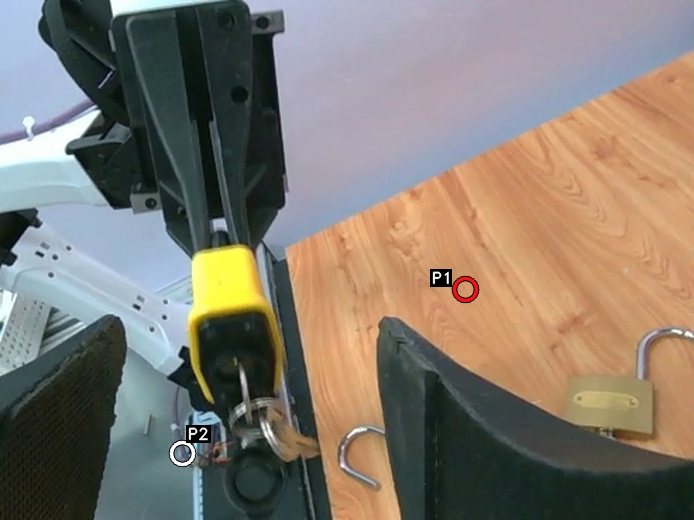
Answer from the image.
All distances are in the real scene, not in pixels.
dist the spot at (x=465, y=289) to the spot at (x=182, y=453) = 38 centimeters
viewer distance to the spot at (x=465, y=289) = 72 centimeters
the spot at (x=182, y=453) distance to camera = 70 centimeters
